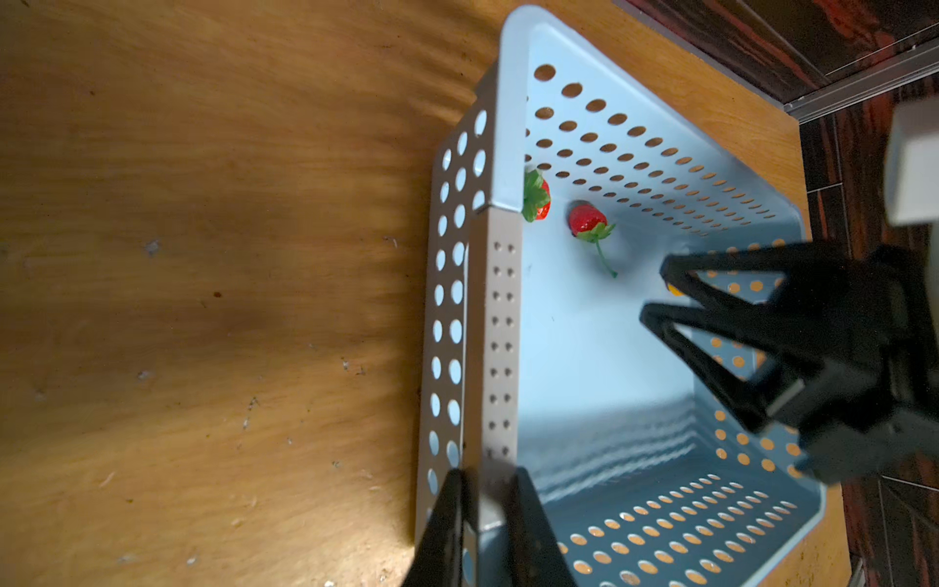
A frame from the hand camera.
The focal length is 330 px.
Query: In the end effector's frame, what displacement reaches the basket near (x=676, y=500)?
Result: right 135 mm / down 126 mm / forward 75 mm
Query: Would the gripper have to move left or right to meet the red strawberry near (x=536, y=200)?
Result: right
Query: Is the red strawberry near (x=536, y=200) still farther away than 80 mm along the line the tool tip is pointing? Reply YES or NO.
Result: YES
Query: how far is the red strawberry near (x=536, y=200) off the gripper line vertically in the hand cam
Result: up 49 mm
